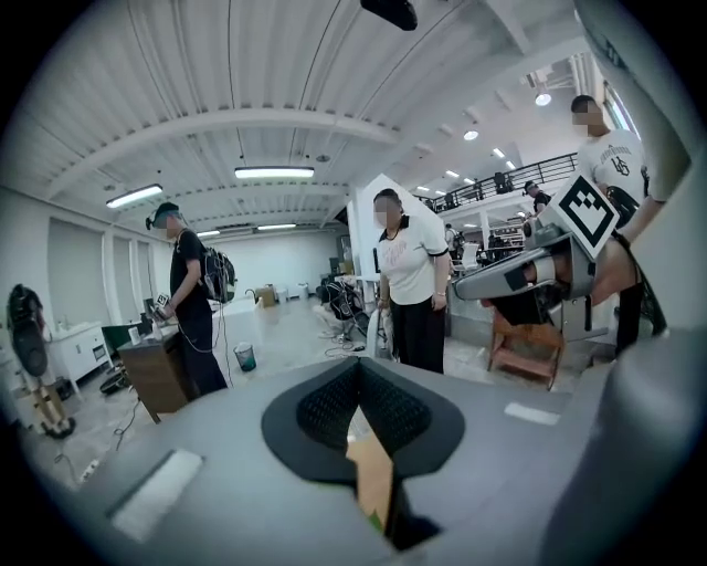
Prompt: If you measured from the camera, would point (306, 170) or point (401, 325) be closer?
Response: point (401, 325)

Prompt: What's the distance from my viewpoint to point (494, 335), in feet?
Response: 3.5

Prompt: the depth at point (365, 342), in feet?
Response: 7.0

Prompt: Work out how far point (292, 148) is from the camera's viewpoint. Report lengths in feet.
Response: 6.4

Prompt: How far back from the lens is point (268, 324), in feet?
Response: 10.7

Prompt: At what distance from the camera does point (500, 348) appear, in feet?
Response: 3.9

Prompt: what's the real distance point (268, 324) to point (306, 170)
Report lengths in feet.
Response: 10.0

